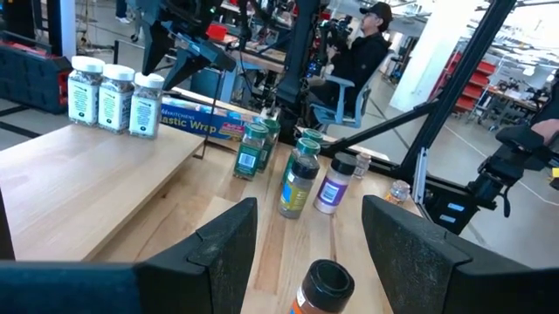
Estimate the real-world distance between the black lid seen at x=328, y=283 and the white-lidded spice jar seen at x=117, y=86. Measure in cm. Measured point to point, the black lid seen at x=328, y=283 and the white-lidded spice jar seen at x=117, y=86 are 42.3 centimetres apart.
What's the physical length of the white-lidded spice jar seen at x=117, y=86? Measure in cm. The overall length of the white-lidded spice jar seen at x=117, y=86 works out to 11.0 centimetres.
